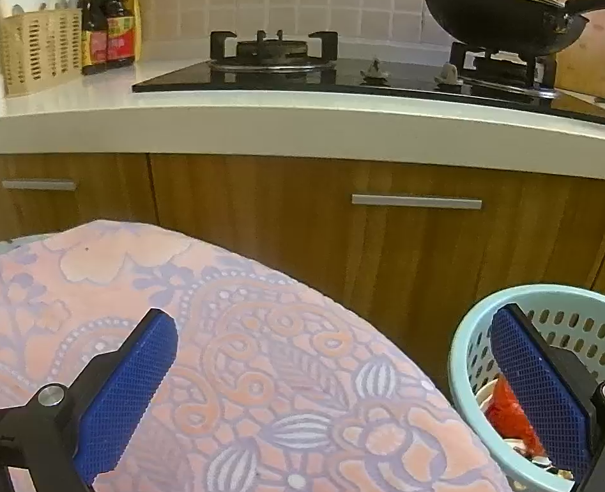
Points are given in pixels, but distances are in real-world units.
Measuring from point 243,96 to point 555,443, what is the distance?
0.415 meters

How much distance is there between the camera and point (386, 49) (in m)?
0.833

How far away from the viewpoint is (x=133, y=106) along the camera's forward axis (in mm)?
372

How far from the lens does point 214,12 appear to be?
0.816 m

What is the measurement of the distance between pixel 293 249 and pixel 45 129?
13.34 inches

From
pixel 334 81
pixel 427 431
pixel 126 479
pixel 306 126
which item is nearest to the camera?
pixel 126 479

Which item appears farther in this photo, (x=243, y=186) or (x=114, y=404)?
(x=243, y=186)

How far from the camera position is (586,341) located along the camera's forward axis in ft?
1.222

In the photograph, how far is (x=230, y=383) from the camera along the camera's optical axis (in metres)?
0.223

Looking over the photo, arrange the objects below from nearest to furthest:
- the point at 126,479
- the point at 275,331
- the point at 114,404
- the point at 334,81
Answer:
1. the point at 114,404
2. the point at 126,479
3. the point at 275,331
4. the point at 334,81

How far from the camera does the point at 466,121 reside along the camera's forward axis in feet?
1.137

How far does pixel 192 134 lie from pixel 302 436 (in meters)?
0.305

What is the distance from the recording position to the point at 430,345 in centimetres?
52.6

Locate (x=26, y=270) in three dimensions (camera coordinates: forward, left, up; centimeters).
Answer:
(29.0, 24.8, -2.9)

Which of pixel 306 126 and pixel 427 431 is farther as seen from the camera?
pixel 306 126

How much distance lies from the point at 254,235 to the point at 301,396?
0.858ft

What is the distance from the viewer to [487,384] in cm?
42.7

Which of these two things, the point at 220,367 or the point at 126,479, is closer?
the point at 126,479

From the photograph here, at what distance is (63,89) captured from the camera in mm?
532

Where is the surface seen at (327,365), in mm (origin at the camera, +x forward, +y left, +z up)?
(236, -14, -74)

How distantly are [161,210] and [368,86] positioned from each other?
28.4cm

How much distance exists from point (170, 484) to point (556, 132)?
446mm

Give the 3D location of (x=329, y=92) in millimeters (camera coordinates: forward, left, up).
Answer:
(429, -30, 176)
